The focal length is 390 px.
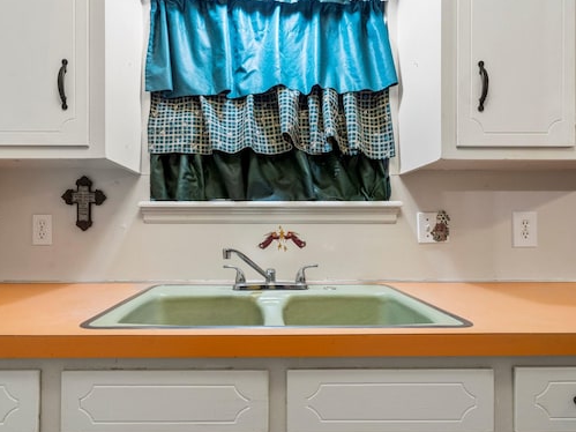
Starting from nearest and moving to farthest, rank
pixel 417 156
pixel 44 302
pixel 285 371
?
pixel 285 371, pixel 44 302, pixel 417 156

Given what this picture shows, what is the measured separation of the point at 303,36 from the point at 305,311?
3.32 ft

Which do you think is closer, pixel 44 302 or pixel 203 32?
pixel 44 302

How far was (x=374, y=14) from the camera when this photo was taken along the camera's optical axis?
149cm

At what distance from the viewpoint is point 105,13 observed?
1.10 metres

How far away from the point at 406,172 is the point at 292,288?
0.60 m

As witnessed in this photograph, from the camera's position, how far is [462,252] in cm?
149

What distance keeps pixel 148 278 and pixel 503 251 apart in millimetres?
1340

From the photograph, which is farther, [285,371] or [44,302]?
[44,302]

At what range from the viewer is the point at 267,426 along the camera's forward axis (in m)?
0.79

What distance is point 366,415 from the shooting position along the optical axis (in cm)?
80

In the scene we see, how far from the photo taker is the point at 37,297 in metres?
1.13

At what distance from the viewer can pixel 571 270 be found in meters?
1.51

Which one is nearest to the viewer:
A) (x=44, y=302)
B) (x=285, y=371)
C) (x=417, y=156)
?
(x=285, y=371)

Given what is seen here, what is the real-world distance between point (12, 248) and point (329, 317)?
118cm

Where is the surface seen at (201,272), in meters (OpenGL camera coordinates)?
(-0.32, -0.21, -1.43)

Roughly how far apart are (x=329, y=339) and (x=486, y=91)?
0.86m

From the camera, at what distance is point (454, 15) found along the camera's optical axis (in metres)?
1.16

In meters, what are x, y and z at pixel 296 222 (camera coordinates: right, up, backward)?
(0.03, -0.02, -1.45)

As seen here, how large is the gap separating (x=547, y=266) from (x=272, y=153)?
1.12 m

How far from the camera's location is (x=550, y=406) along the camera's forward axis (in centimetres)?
83

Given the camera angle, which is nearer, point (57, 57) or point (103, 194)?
point (57, 57)

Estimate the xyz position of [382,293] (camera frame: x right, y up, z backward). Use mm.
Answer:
(317, -263, -1315)
